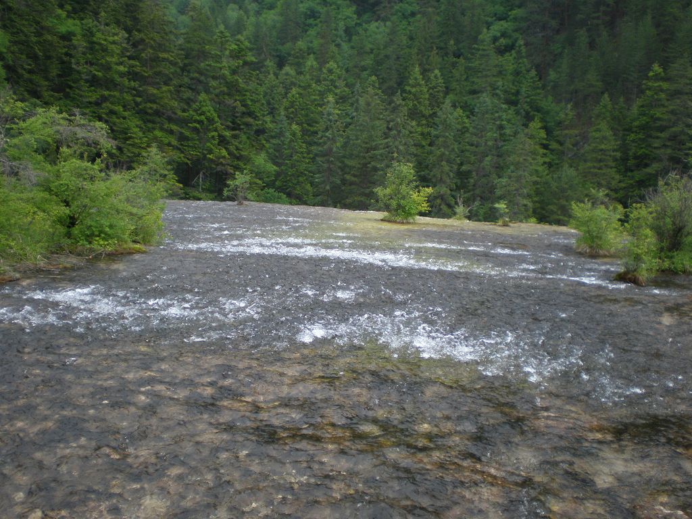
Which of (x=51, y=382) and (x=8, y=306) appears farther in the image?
(x=8, y=306)

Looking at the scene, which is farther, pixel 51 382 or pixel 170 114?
pixel 170 114

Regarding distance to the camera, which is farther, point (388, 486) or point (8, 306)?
point (8, 306)

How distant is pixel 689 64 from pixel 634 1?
1278 inches

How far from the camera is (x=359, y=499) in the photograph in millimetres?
3854

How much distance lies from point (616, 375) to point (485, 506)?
13.2ft

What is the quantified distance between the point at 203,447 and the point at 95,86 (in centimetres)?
4191

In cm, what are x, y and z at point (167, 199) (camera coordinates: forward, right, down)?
(3350, -1276, -427)

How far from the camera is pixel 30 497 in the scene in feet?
11.8

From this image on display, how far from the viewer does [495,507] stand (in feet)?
12.6

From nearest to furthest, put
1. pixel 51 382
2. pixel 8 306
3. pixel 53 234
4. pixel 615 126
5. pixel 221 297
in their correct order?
1. pixel 51 382
2. pixel 8 306
3. pixel 221 297
4. pixel 53 234
5. pixel 615 126

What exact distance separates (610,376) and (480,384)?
2.02 metres

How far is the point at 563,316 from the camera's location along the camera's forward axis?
938cm

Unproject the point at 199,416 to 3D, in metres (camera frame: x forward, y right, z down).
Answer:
(4.96, -1.55, 1.66)

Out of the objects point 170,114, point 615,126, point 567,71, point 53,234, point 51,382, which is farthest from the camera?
point 567,71

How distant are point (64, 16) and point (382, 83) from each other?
47238mm

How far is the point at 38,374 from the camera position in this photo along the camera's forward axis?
18.4 ft

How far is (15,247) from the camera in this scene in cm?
970

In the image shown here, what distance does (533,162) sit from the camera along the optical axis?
48.7m

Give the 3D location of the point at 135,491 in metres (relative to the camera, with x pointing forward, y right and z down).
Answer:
(3.75, -1.68, 1.85)

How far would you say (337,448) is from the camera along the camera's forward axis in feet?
15.0

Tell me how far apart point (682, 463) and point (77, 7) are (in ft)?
166

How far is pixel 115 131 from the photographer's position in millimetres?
38594
